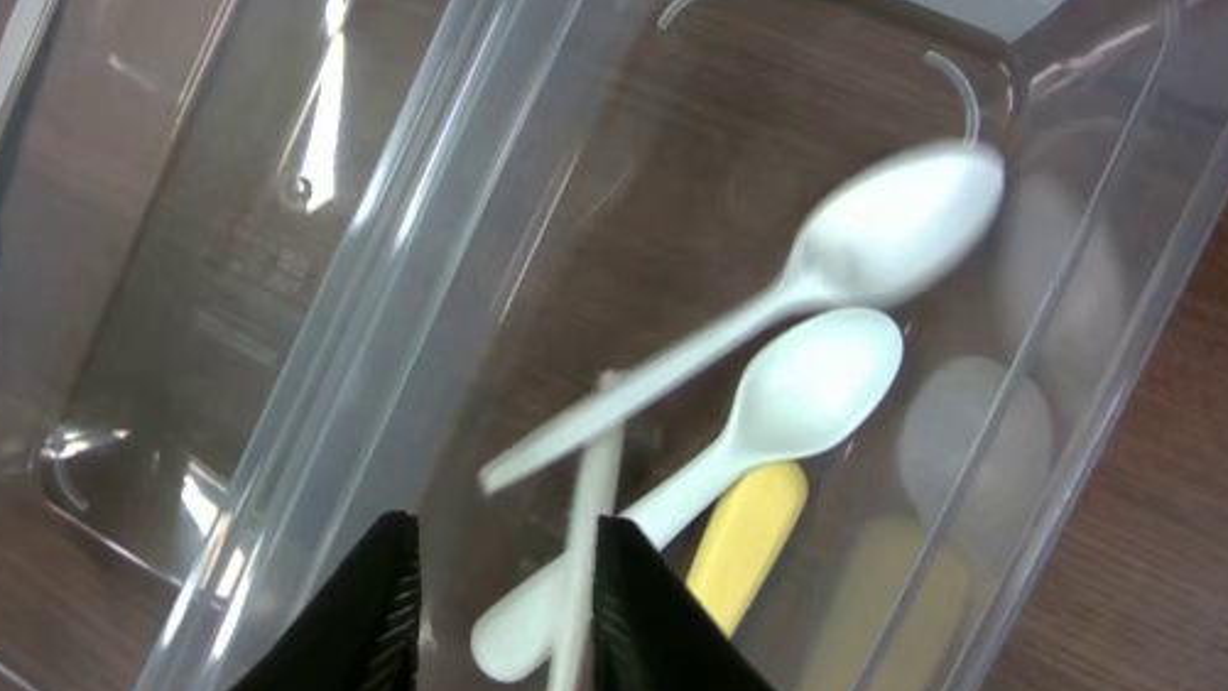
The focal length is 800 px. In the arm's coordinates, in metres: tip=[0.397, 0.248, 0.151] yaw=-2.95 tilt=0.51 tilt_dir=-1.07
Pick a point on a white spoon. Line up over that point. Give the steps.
White spoon: at (900, 221)
Going straight down, the gripper lands at: (593, 399)
Error right in the image ≈ 0.090 m
Error up in the image ≈ 0.054 m
Image right, in the arm's axes = (cos(yaw), sin(yaw)) = (cos(-2.95), sin(-2.95)) = (-0.982, -0.190)
Image up, in the arm's axes = (-sin(yaw), cos(yaw)) = (0.190, -0.982)
Move = error right × image right + error up × image up = 0.090 × (-0.982, -0.190) + 0.054 × (0.190, -0.982) = (-0.078, -0.070) m
New position = tip + move = (0.397, 0.248) + (-0.078, -0.070) = (0.319, 0.178) m
Distance to move = √((-0.078)² + (-0.070)²) = 0.105 m
Lined up before moving (within 0.02 m)? 0.105 ≥ 0.02, so no
